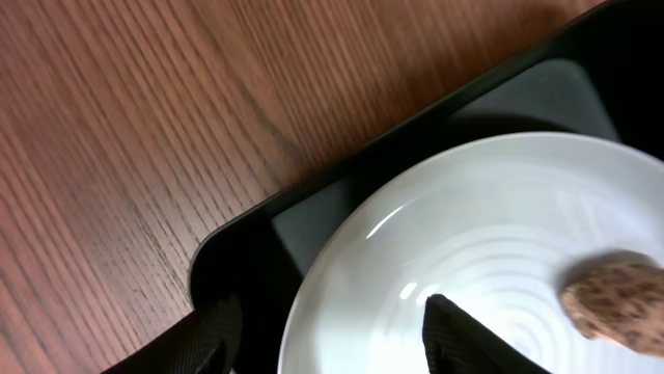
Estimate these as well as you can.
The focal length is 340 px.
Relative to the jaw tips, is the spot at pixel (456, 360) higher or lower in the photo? The spot at pixel (456, 360) is lower in the photo.
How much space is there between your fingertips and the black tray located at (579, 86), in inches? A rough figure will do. Distance is 5 inches.
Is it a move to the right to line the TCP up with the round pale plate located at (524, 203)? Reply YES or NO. YES
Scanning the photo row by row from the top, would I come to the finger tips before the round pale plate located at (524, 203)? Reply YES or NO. NO.
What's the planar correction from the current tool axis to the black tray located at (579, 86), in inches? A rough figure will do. Go 4 inches to the right and 2 inches up.
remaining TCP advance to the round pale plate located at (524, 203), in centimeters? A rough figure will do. It's 5 centimeters.
